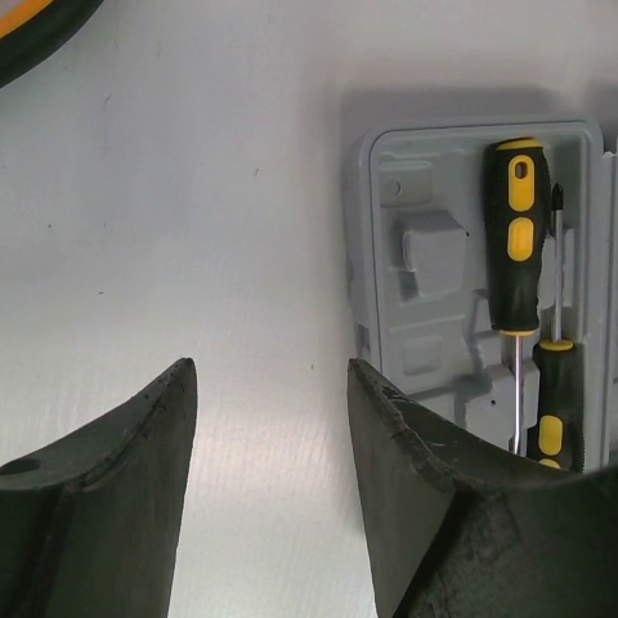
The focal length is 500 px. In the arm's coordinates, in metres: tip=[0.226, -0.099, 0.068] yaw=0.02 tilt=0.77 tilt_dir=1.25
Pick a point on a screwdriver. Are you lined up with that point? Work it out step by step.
Screwdriver: pixel (515, 174)
Where the gripper would land if lowered vertically: (227, 334)
Offset right in the image ≈ 0.119 m
Offset up in the image ≈ 0.064 m
Image right, in the arm's axes = (cos(yaw), sin(yaw)) = (cos(0.02), sin(0.02)) = (1.000, 0.020)
Image up, in the arm's axes = (-sin(yaw), cos(yaw)) = (-0.020, 1.000)
Move = offset right * image right + offset up * image up = 0.119 * (1.000, 0.020) + 0.064 * (-0.020, 1.000) = (0.118, 0.066) m
New position = tip + move = (0.226, -0.099) + (0.118, 0.066) = (0.344, -0.033) m
Distance to move = sqrt(0.118^2 + 0.066^2) = 0.135 m
Lined up (within 0.02 m)? 0.135 >= 0.02, so no
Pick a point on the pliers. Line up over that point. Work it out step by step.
Pliers: pixel (35, 28)
Where the gripper would land if lowered vertically: (227, 334)
Offset right in the image ≈ -0.062 m
Offset up in the image ≈ 0.103 m
Image right, in the arm's axes = (cos(yaw), sin(yaw)) = (cos(0.02), sin(0.02)) = (1.000, 0.020)
Image up, in the arm's axes = (-sin(yaw), cos(yaw)) = (-0.020, 1.000)
Move = offset right * image right + offset up * image up = -0.062 * (1.000, 0.020) + 0.103 * (-0.020, 1.000) = (-0.064, 0.102) m
New position = tip + move = (0.226, -0.099) + (-0.064, 0.102) = (0.162, 0.003) m
Distance to move = sqrt((-0.064)^2 + 0.102^2) = 0.120 m
Lined up to begin with (within 0.02 m)? 0.120 >= 0.02, so no
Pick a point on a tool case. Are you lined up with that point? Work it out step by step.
Tool case: pixel (412, 179)
Where the gripper would land if lowered vertically: (227, 334)
Offset right in the image ≈ 0.079 m
Offset up in the image ≈ 0.062 m
Image right, in the arm's axes = (cos(yaw), sin(yaw)) = (cos(0.02), sin(0.02)) = (1.000, 0.020)
Image up, in the arm's axes = (-sin(yaw), cos(yaw)) = (-0.020, 1.000)
Move = offset right * image right + offset up * image up = 0.079 * (1.000, 0.020) + 0.062 * (-0.020, 1.000) = (0.078, 0.064) m
New position = tip + move = (0.226, -0.099) + (0.078, 0.064) = (0.304, -0.035) m
Distance to move = sqrt(0.078^2 + 0.064^2) = 0.101 m
Lined up (within 0.02 m)? 0.101 >= 0.02, so no
